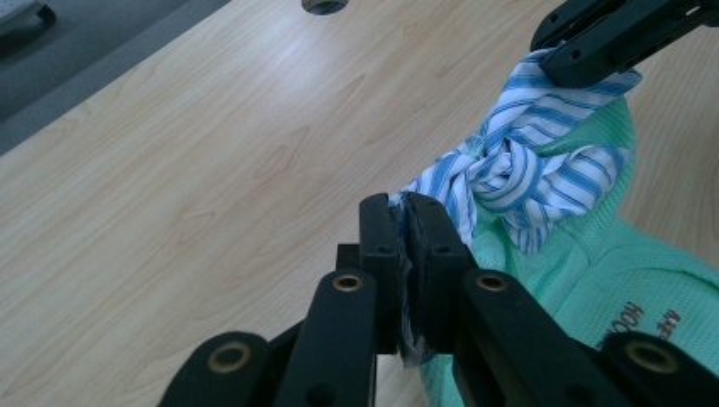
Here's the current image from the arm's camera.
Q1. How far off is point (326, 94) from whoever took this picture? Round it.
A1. 12 in.

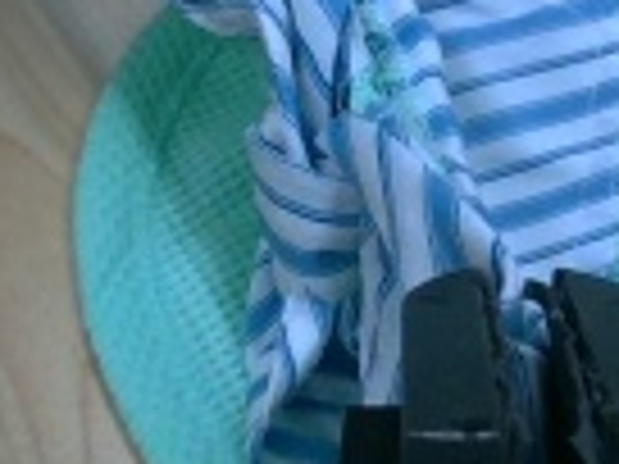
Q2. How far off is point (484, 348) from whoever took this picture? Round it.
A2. 3 in.

